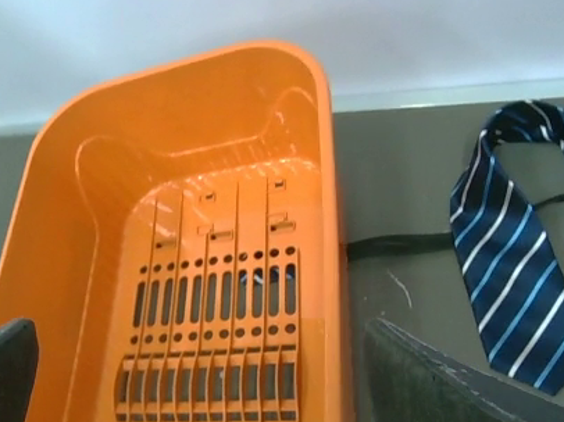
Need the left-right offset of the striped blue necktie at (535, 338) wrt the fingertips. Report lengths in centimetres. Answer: right by 25.0 cm
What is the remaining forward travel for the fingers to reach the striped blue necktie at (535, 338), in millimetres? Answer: 135 mm
